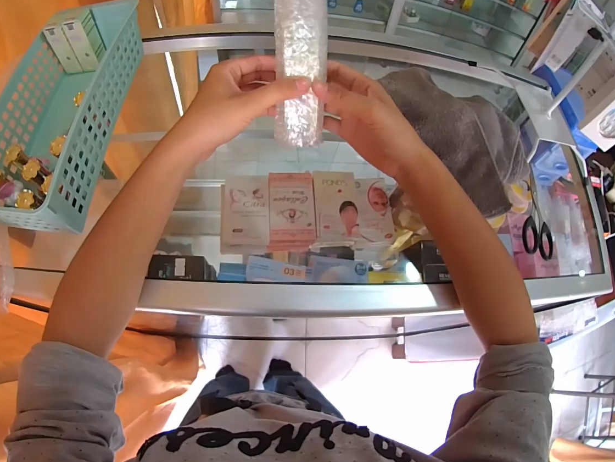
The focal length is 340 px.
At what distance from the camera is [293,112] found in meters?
0.281

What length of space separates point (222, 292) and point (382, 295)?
0.309 meters

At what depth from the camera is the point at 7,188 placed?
0.236 metres

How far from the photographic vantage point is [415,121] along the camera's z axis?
336mm

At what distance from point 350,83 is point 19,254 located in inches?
23.21

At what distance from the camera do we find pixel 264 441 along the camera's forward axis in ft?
0.800

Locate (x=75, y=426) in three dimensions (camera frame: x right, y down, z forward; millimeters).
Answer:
(-147, 134, 158)

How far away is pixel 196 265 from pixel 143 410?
1.835 feet

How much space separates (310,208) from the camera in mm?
528

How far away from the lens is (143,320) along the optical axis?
962mm

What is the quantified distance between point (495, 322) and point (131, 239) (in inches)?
13.00

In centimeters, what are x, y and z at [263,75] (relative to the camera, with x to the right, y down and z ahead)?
(-3.7, -15.2, 30.4)

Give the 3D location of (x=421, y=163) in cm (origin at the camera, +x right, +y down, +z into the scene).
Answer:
(10.3, -5.8, 28.3)

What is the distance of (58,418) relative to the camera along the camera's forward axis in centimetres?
15.5

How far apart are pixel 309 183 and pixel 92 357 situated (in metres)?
0.413

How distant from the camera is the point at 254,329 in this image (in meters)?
1.240

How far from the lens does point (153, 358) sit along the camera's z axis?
0.883 m
